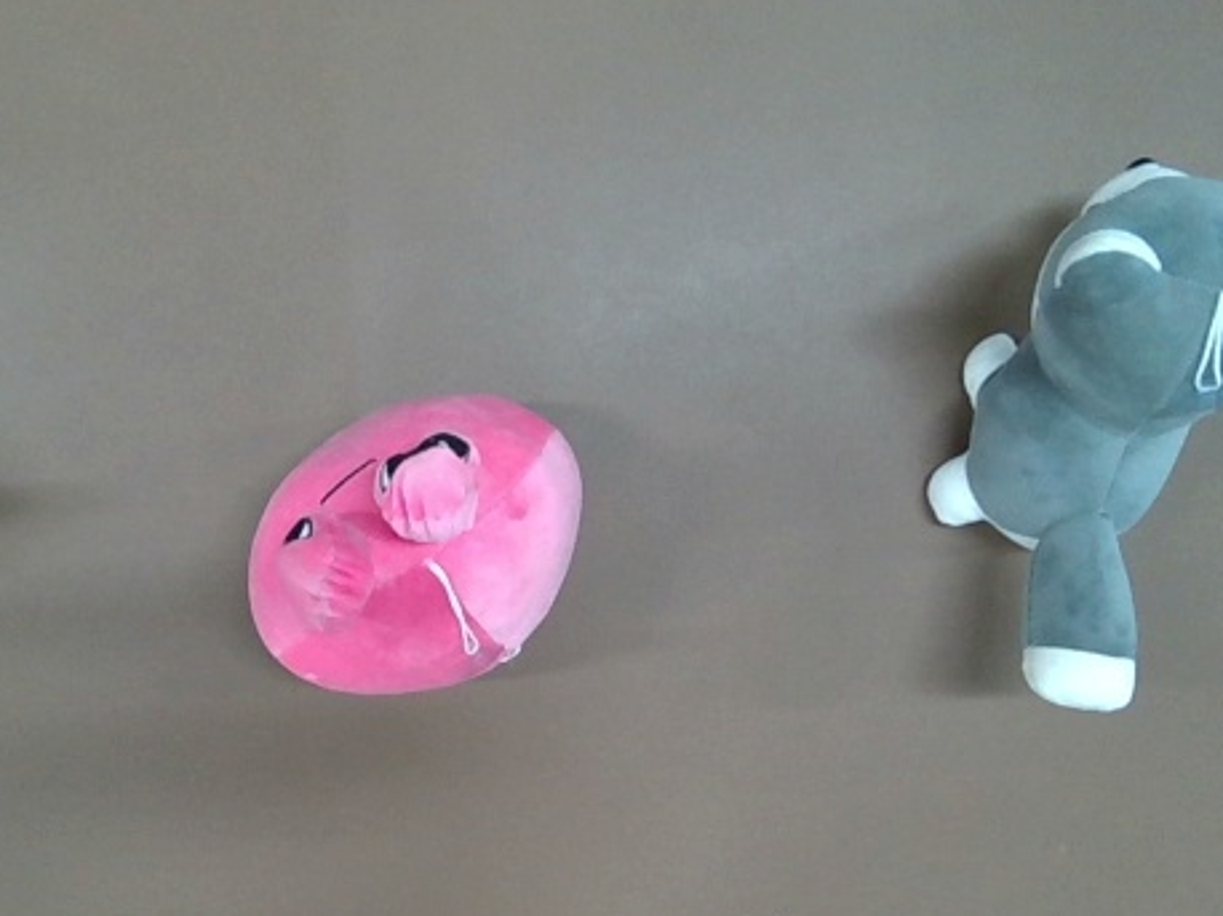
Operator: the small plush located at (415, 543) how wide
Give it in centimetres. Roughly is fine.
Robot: I'd put it at 16 centimetres.
